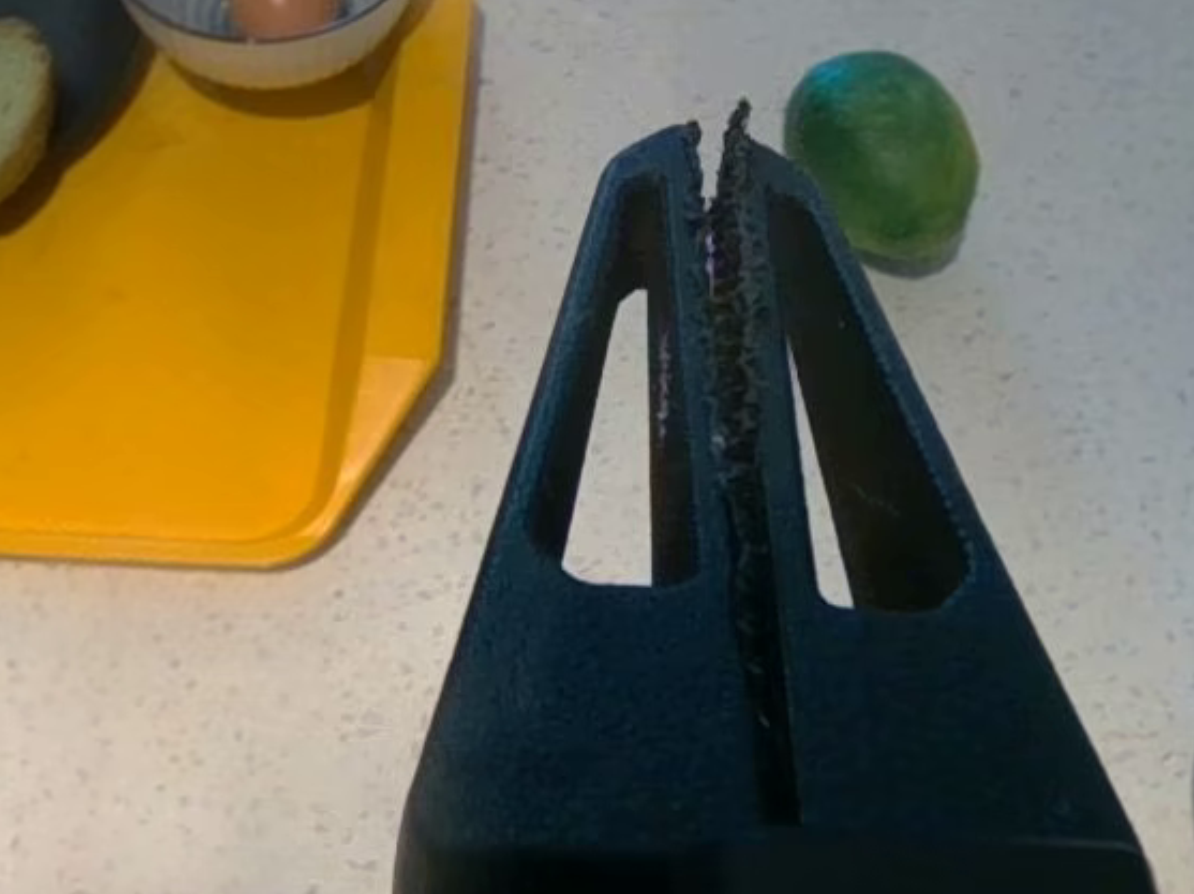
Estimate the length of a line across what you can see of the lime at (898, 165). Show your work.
True span ≈ 8.2 cm
Edge pixels: (823, 61), (957, 247)
Span in the image = √((957 − 823)² + (247 − 61)²) = 229 px
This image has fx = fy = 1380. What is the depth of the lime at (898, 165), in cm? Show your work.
Distance = focal length × true span / span in the image = 1380 × 8.2 / 229 = 49.4 cm
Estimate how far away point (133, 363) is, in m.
0.477
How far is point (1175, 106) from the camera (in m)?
0.573
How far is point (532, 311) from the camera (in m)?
0.501
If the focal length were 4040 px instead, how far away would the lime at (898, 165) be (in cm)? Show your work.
Distance = focal length × true span / span in the image = 4040 × 8.2 / 229 = 144.7 cm
